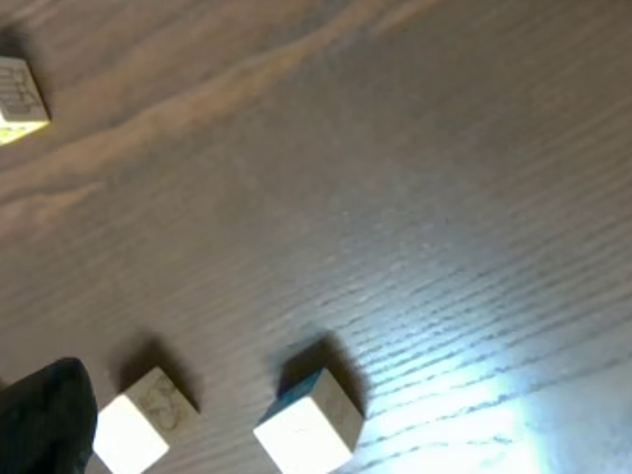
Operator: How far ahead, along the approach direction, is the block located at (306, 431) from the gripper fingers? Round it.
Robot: Roughly 11cm ahead of the tips.
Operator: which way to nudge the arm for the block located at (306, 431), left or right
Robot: left
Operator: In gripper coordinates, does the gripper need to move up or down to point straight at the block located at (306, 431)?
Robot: Move down.
